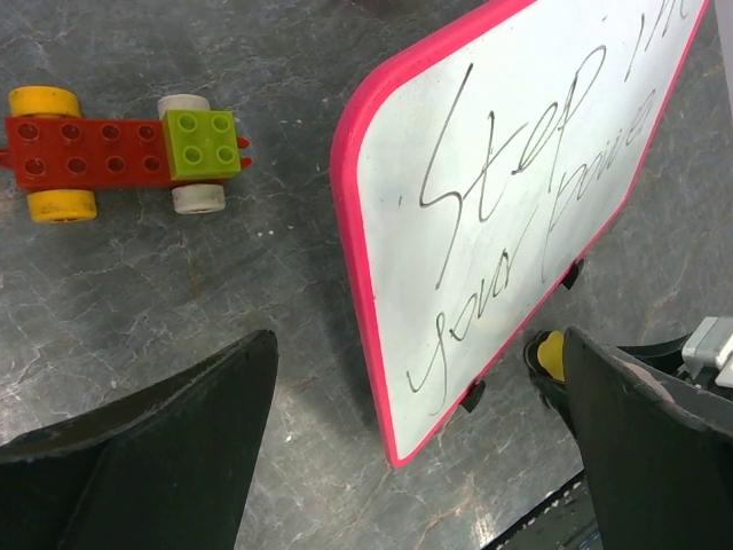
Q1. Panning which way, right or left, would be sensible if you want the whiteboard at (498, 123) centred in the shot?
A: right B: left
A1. A

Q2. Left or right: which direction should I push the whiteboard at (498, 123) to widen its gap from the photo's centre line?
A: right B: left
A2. A

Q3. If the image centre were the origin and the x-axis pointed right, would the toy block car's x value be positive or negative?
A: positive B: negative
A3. B

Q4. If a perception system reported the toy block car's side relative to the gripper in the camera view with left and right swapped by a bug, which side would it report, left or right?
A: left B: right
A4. B

